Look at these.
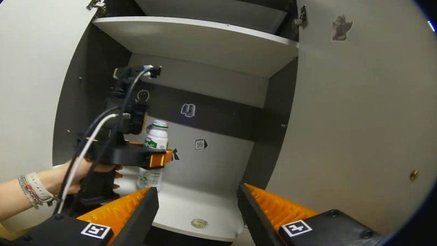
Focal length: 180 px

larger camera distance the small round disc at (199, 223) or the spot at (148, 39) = the spot at (148, 39)
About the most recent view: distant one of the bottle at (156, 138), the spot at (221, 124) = the spot at (221, 124)
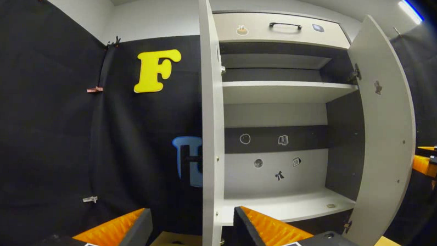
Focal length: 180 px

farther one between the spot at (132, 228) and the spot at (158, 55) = the spot at (158, 55)
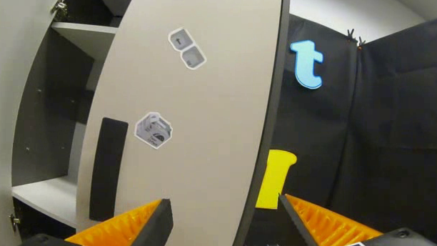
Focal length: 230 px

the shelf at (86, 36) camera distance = 42.4 centimetres
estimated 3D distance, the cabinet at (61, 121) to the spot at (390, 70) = 130.9 centimetres
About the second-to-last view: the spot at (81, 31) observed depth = 65.7 centimetres
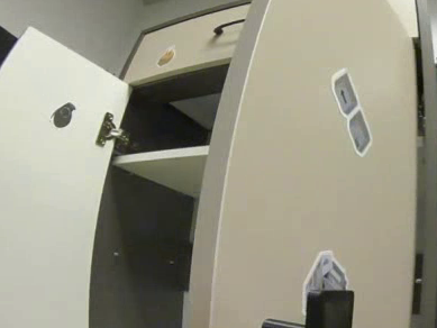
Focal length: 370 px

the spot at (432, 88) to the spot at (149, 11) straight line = 238.5 centimetres
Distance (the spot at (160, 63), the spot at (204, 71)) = 9.6 centimetres
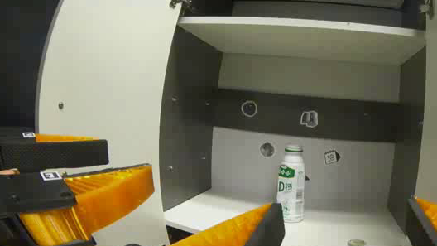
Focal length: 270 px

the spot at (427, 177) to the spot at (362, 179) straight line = 30.1 centimetres
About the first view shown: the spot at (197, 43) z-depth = 37.3 centimetres
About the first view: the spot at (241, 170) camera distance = 52.0 centimetres
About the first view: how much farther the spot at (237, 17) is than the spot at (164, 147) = 13.2 centimetres
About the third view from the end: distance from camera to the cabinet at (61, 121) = 53.2 centimetres
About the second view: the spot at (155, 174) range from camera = 87.4 centimetres
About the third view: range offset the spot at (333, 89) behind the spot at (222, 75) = 65.7 centimetres
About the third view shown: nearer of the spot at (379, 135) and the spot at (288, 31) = the spot at (379, 135)
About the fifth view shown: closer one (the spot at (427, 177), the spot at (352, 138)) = the spot at (427, 177)
